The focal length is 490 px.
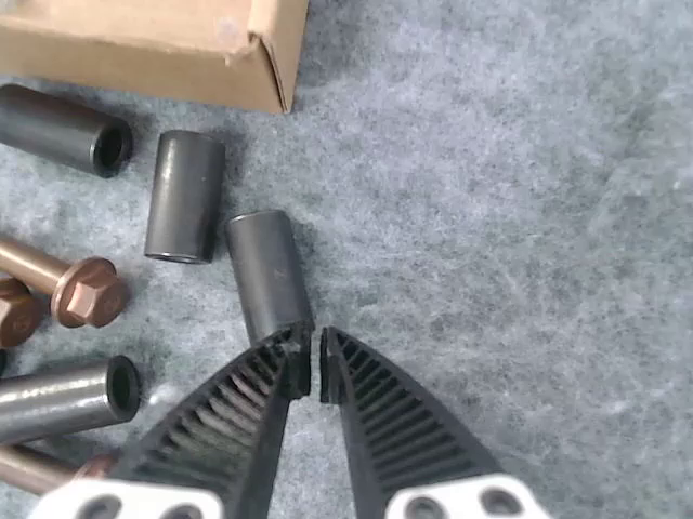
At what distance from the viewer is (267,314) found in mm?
126

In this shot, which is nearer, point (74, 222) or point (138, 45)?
point (138, 45)

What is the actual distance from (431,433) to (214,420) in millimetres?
41

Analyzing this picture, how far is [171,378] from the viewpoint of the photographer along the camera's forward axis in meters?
0.14

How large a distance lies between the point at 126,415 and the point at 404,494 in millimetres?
87

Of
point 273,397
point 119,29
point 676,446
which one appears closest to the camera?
point 273,397

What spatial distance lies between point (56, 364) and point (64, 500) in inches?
3.34

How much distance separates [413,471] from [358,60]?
118 mm

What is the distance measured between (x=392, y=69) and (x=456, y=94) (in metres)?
0.02

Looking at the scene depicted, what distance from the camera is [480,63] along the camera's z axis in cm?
14.6

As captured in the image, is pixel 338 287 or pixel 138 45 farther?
pixel 338 287

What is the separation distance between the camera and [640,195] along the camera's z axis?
13.8cm

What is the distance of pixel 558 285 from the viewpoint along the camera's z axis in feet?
0.45

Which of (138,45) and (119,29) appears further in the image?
(119,29)

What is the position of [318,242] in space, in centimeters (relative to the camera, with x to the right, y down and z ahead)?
(-1.1, -0.5, 14.3)

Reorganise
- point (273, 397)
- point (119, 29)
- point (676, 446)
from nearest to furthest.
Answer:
point (273, 397) < point (676, 446) < point (119, 29)

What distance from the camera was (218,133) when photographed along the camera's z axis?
149 mm

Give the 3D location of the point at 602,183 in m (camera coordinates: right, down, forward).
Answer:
(0.069, -0.022, 0.139)

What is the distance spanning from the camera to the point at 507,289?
0.450ft

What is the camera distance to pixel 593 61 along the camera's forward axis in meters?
0.14

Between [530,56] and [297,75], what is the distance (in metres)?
0.07

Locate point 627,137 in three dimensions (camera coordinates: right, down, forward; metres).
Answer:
(0.077, -0.035, 0.140)

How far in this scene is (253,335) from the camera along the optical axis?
12.8cm
